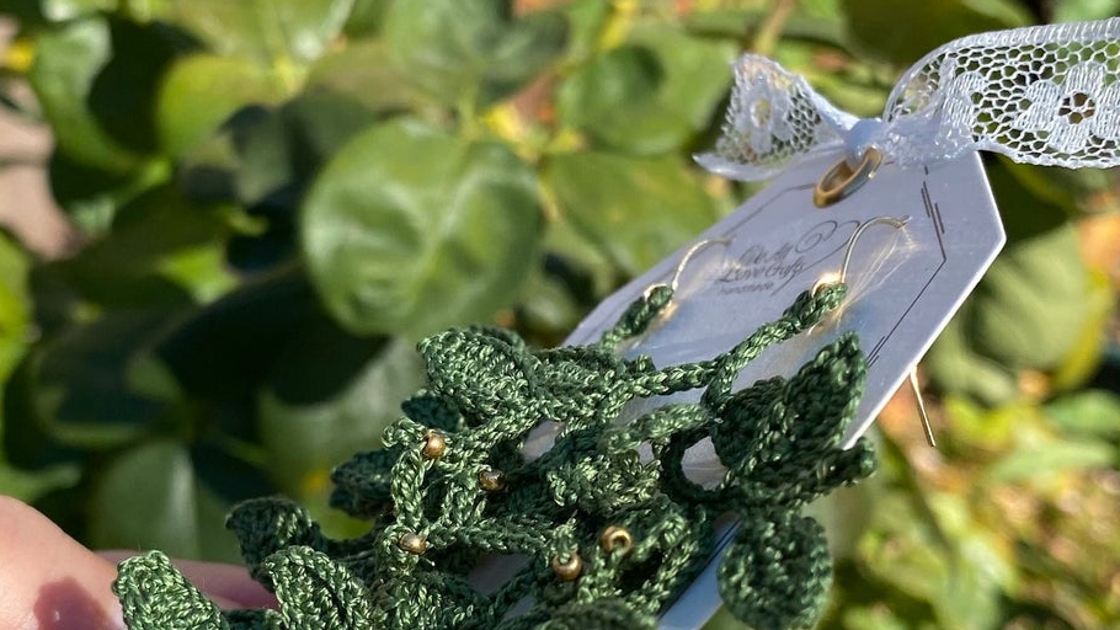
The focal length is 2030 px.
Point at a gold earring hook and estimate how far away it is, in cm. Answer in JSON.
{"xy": [846, 279], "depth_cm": 21.2}
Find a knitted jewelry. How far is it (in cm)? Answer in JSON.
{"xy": [437, 618], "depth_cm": 21.0}
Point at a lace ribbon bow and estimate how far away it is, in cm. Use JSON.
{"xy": [960, 102], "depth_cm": 20.8}
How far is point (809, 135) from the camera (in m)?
0.23
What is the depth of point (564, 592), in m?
0.20
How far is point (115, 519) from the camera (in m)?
0.32
